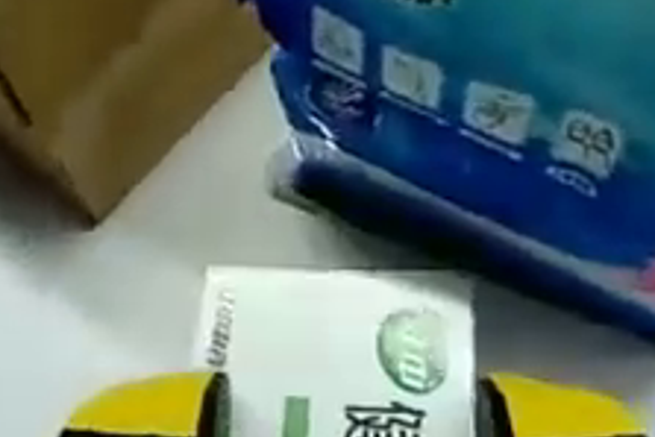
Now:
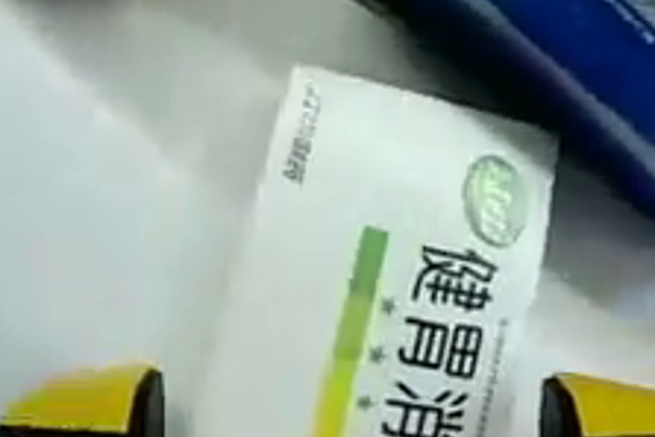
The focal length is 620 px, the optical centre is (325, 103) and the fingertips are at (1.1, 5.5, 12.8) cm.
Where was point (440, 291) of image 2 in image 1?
out of view
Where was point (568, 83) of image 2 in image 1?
[489, 227]
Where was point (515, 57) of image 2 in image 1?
[438, 217]
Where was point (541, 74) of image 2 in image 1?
[466, 227]
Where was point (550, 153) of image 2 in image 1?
[465, 294]
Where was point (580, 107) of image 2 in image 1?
[510, 246]
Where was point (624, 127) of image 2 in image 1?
[553, 252]
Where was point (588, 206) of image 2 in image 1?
[561, 338]
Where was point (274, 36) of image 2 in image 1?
[218, 250]
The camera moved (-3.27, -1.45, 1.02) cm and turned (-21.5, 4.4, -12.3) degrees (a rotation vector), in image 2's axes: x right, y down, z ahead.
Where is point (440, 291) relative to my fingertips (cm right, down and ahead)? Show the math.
Match in image 1: out of view, so can't triangulate
Estimated depth ≈ 12.1 cm
Right of the camera = (x − centre x) × depth / focal length = (440 − 325) × 12.1 / 620 = 2.2 cm
Down from the camera = (y − centre y) × depth / focal length = (291 − 103) × 12.1 / 620 = 3.7 cm
From the fingertips = (right, down, depth) − fingertips = (2.2, 3.7, 12.1) − (1.1, 5.5, 12.8) = (1.1, -1.8, -0.7) cm
Between the fingers? maybe
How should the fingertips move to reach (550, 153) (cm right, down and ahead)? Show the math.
Match in image 1: (465, 294)
Lens distortion: small
Corrected for the turn = (465, 294) rotated by (21.5, -4.4, 12.3) degrees = (393, 75)
Disparity in x = 393 − 550 = -157 px
Pixels from centre = 393 − 325 = 68 px
Depth = (focal length × move right − pixels from centre × move ahead) / disparity = (620 × (-3.27) − 68 × 1.02) / (-157) = (-2027.4 − 69.36) / (-157) = -2096.76 / (-157) = 13.4 cm
Right of the camera ≈ 5.1 cm
Down from the camera ≈ 1.1 cm
From the fingertips = (right, down, depth) − fingertips = (5.1, 1.1, 13.4) − (1.1, 5.5, 12.8) = (4.0, -4.4, 0.6) cm
Between the fingers? no
